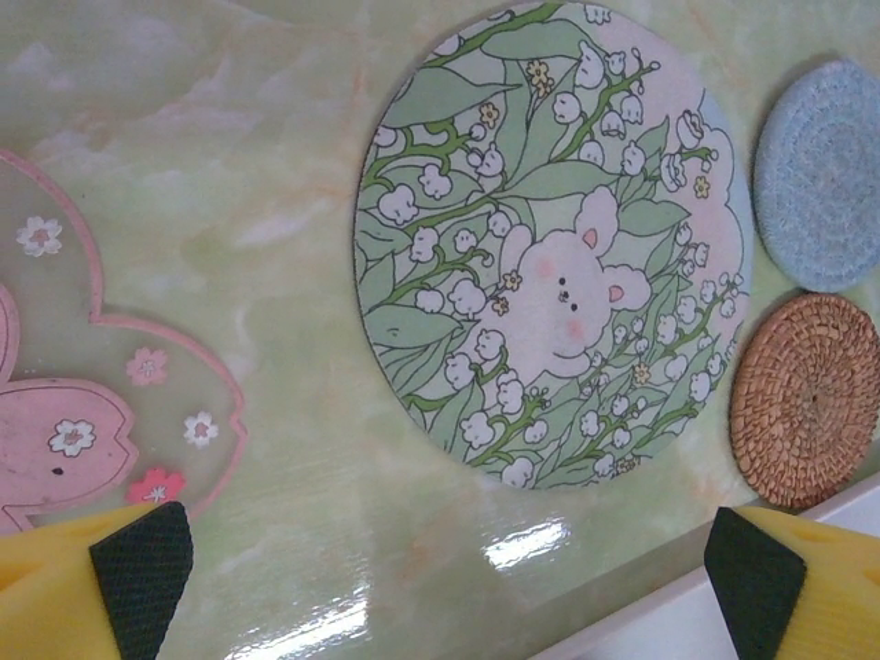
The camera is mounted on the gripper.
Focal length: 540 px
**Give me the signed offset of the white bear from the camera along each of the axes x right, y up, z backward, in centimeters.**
(4.0, 3.0, -19.7)

